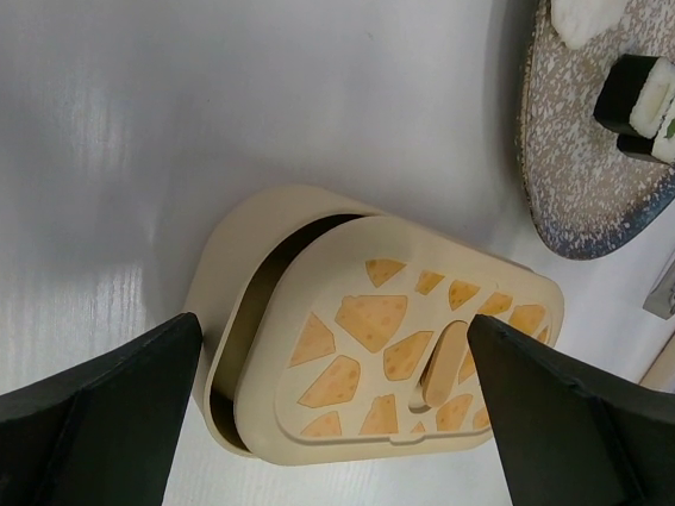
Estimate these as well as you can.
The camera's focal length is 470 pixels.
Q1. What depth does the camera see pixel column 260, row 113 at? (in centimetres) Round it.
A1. Roughly 17 centimetres from the viewpoint.

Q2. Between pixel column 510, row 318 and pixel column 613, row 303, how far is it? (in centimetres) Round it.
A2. Roughly 27 centimetres in a straight line.

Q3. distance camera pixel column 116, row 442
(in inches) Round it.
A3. I'd estimate 4 inches.

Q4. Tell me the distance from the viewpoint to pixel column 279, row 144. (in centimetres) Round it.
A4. It's 18 centimetres away.

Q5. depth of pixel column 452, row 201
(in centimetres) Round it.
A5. The camera is 25 centimetres from pixel column 452, row 201.

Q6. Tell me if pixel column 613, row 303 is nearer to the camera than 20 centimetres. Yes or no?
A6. No

